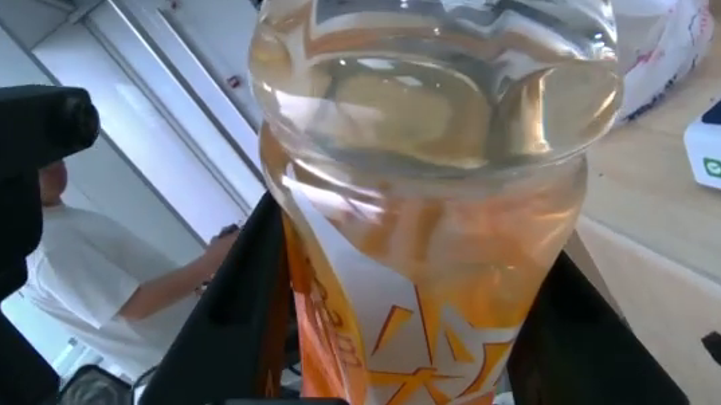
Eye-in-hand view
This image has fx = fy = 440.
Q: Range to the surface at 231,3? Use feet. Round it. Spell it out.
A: Ten feet
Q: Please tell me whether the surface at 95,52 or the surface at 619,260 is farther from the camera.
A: The surface at 95,52
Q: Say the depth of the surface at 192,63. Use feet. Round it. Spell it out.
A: Ten feet
